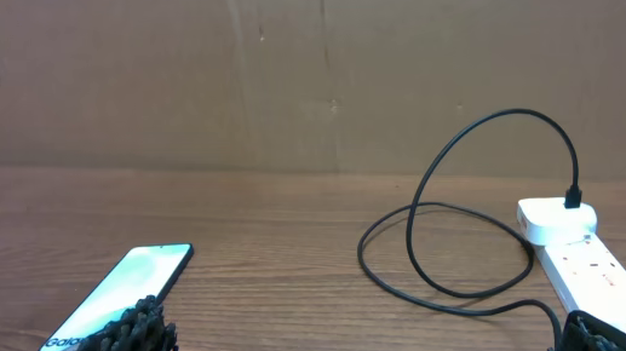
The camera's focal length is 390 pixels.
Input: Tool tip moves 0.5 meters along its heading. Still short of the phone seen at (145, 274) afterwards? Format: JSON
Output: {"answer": false}
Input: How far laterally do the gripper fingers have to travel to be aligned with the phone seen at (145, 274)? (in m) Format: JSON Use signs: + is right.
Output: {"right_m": -0.241}
